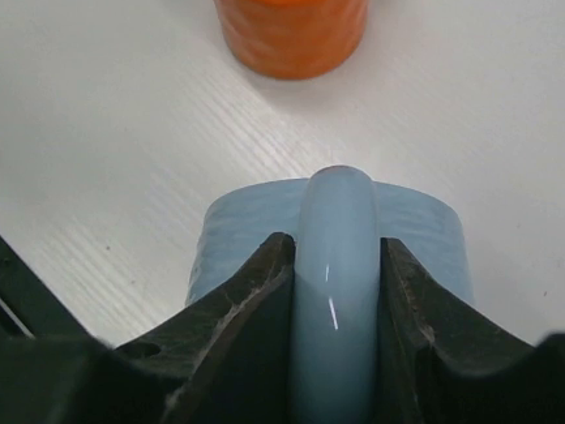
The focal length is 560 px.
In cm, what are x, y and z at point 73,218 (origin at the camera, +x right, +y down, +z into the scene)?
(-11.5, 0.3, 32.8)

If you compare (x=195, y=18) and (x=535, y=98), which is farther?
(x=195, y=18)

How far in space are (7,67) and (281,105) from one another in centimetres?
16.6

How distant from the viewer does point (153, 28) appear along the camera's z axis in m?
0.347

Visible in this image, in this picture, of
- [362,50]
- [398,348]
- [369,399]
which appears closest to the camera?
[398,348]

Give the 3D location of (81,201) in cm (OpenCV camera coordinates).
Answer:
(-11.2, -0.6, 33.0)

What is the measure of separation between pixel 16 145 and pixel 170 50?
0.104m

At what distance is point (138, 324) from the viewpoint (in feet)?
1.032

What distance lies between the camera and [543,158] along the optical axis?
312 millimetres

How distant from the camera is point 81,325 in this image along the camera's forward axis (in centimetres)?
31.7

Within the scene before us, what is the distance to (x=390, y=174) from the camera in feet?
1.044

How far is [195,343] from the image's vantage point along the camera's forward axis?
7.9 centimetres

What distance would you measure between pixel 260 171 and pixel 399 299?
0.232 metres

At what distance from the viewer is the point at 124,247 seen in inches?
12.72

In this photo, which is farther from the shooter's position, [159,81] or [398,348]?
[159,81]

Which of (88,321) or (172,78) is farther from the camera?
(172,78)

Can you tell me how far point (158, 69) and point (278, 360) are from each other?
0.272m

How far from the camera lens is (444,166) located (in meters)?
0.317

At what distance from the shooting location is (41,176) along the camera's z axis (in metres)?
0.334

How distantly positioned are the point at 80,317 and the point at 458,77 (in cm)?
25.3

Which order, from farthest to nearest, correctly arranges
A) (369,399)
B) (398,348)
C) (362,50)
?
(362,50), (369,399), (398,348)

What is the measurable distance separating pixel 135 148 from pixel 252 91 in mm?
75

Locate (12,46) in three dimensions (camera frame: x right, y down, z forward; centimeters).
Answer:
(-16.2, -10.0, 35.2)
